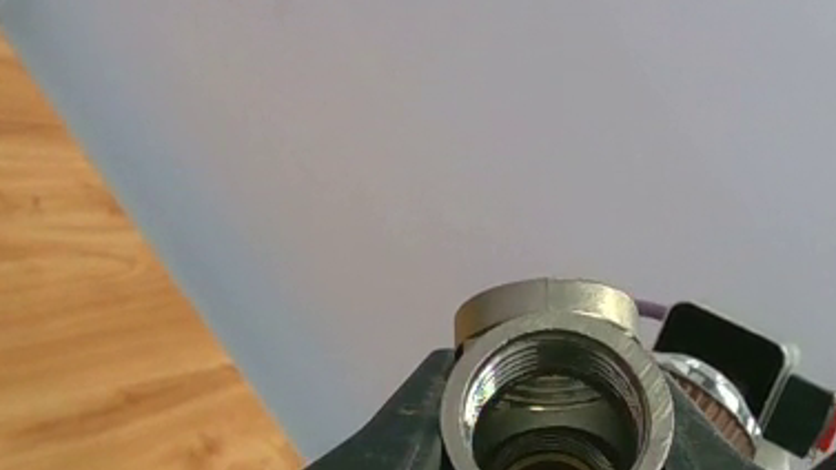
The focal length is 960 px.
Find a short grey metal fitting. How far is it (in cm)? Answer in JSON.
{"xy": [555, 400], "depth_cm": 12.2}
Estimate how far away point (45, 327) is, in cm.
63.1
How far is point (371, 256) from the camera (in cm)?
85.8
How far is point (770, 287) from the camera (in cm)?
80.0
